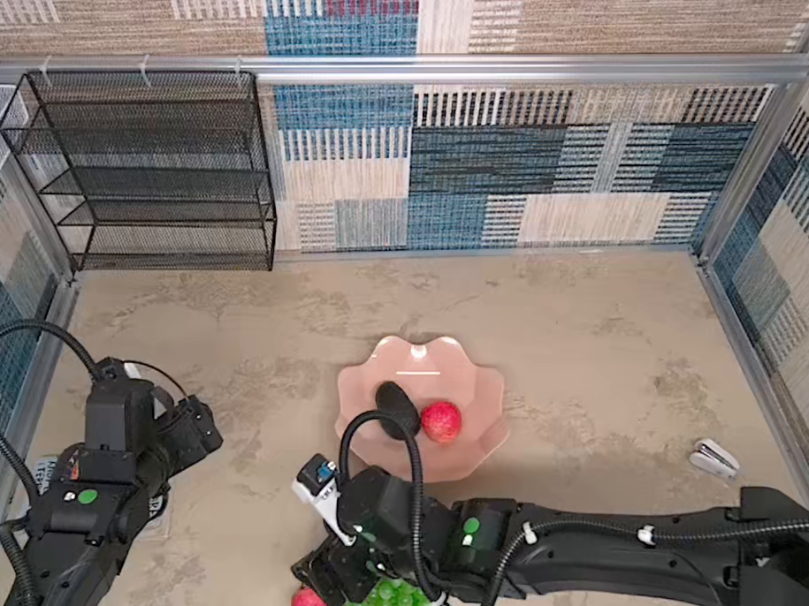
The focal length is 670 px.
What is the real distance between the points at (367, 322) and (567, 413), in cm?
35.2
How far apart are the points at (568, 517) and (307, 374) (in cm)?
58.0
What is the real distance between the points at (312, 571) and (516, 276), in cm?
69.6
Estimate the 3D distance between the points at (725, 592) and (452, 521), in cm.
23.1
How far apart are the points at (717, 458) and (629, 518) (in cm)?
52.1
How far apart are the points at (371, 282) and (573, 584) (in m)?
0.725
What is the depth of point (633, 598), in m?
0.849
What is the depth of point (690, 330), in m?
1.132
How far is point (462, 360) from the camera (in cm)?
102.5
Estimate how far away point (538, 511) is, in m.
0.568
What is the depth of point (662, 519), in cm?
50.3
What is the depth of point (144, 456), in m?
0.662
